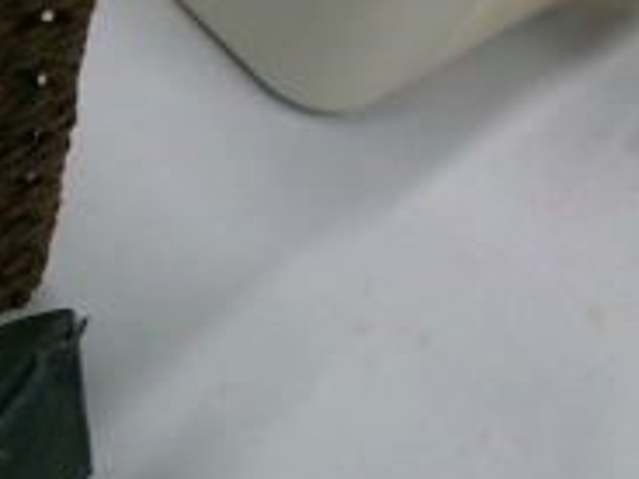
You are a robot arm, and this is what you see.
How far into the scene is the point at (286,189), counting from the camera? 0.204 m
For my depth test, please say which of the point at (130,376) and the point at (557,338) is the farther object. the point at (557,338)
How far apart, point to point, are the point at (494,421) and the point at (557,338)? 0.039 m
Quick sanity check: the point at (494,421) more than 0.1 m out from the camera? yes
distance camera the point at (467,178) 0.236 m
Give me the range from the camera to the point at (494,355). 0.198 m
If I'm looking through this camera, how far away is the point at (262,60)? 0.217 m
